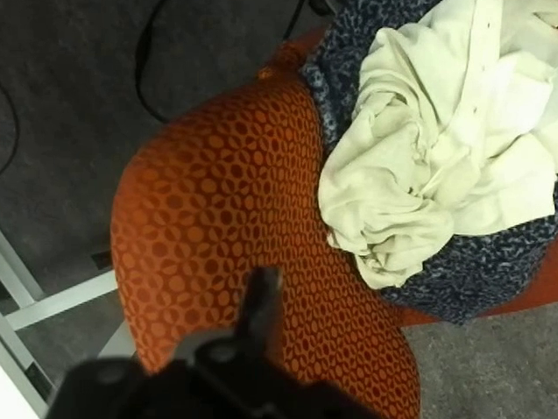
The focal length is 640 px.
<question>Give me the depth of the point at 143,172. In inches, please. Just the number.</question>
<answer>20.6</answer>
<question>Using depth, how far is the shirt at 456,134 from the point at 230,300 in inches? Just the number.</question>
<answer>12.3</answer>
<question>Estimate the camera's range to the point at 52,271. In inches, please. Just the number.</question>
<answer>68.4</answer>
<question>Check which of the point at 117,318 and the point at 406,401 is farther from the camera.</question>
<answer>point at 117,318</answer>
<question>From this vantage point, how far off is the shirt at 456,134 in inches? Just the number.</question>
<answer>26.8</answer>
<question>The chair at 203,212 vs the point at 380,116: is the first one nearer the camera? Yes or no?</question>
<answer>Yes.</answer>
<question>Report the depth difference of the point at 428,188 with respect to the point at 230,300. In inches, please. Just the number.</question>
<answer>6.3</answer>
<question>How distant is the chair at 203,212 from the point at 143,172 in inches? Just the number.</question>
<answer>2.3</answer>
